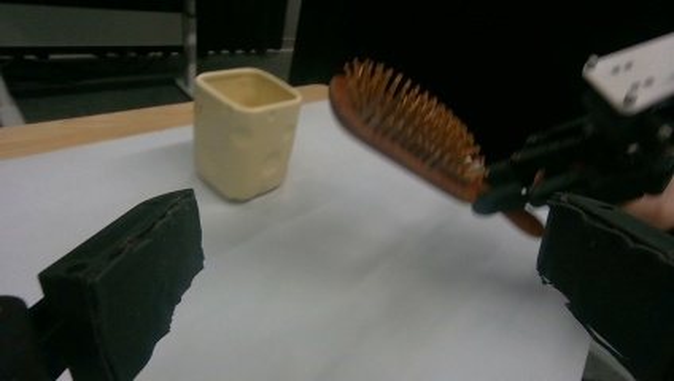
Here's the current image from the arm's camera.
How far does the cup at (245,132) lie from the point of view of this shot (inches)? Roughly 12.1 inches.
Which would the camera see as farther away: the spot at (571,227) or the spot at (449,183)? The spot at (449,183).
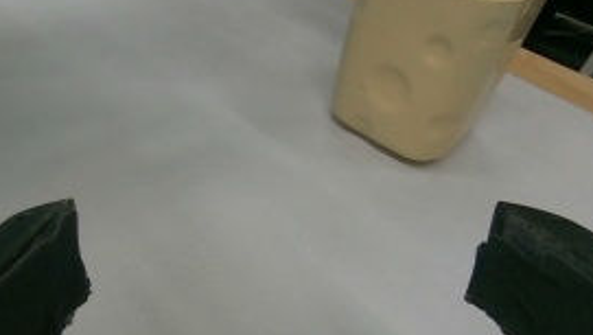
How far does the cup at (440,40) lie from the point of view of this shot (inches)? Roughly 10.0 inches.
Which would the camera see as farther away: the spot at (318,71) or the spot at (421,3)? The spot at (318,71).
